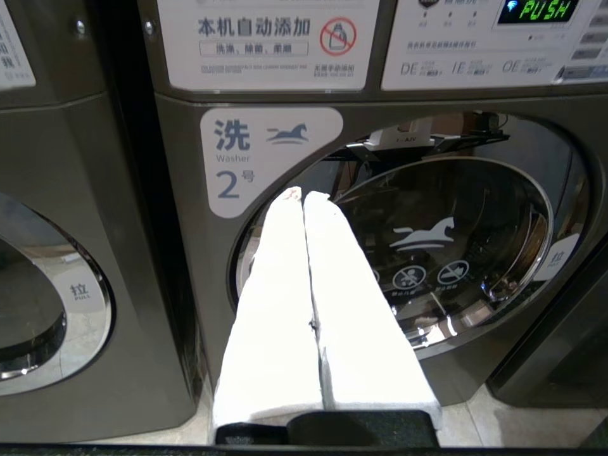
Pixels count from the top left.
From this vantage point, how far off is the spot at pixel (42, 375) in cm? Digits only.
71.0
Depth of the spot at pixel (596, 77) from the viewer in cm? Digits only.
46.7
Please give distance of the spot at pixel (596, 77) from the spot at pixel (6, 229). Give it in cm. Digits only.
69.9
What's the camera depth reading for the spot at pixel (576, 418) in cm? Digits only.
112.7
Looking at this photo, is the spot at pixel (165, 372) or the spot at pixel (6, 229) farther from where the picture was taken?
spot at pixel (165, 372)
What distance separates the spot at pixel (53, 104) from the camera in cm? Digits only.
39.6
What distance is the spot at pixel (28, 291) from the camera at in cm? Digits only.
57.7
